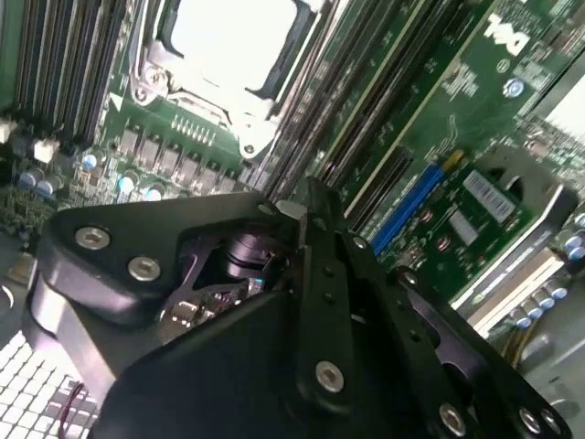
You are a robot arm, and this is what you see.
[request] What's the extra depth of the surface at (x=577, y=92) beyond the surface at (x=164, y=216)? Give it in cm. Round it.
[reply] 6 centimeters
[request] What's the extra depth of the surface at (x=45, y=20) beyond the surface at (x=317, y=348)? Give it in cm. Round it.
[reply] 8 centimeters
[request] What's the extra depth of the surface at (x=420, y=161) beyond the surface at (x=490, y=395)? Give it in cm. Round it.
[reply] 9 centimeters
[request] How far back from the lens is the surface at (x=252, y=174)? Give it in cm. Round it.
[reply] 19 centimeters
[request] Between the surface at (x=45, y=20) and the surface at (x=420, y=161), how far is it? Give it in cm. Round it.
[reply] 18 centimeters
